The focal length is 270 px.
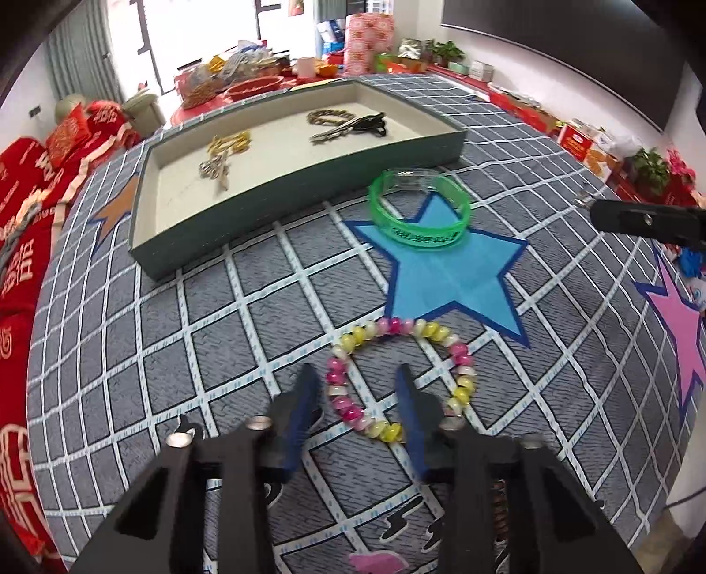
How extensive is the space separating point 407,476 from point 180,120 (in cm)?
113.8

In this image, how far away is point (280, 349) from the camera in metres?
0.135

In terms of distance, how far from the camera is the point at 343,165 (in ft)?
0.564

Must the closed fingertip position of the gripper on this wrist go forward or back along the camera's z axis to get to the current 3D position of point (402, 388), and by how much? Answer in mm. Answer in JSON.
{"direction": "back", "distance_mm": 23}

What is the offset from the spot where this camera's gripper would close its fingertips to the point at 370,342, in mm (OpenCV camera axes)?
(7, -14, 7)

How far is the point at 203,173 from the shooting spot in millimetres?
218

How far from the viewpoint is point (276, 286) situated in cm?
15.4

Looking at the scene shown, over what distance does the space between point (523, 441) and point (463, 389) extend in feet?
0.194

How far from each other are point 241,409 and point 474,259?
164 millimetres

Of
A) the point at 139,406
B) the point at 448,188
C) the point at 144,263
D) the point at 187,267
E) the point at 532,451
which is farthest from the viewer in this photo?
the point at 448,188

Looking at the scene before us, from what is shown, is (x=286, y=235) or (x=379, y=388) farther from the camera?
(x=286, y=235)

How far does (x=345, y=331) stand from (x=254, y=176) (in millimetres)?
165

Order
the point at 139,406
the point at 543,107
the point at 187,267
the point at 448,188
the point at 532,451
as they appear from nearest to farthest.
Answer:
1. the point at 532,451
2. the point at 139,406
3. the point at 187,267
4. the point at 448,188
5. the point at 543,107

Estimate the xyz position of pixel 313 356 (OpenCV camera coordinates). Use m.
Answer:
(-0.021, 0.027, 0.134)

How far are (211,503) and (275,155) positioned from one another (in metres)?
0.276

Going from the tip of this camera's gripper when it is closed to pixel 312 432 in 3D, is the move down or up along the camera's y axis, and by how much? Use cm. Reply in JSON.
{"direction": "down", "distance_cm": 2.5}

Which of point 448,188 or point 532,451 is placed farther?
point 448,188

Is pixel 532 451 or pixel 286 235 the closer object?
pixel 532 451

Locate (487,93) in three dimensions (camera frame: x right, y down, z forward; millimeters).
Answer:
(891, -1412, 1281)

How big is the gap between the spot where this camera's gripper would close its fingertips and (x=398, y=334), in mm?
30

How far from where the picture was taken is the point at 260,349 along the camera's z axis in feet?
0.443

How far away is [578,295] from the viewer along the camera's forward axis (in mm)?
153

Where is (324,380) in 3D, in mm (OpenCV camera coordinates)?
(-15, 38, 128)

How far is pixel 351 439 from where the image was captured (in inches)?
4.46

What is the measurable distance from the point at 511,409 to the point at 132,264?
28.5cm

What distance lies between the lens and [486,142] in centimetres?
26.4

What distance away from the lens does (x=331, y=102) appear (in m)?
0.302
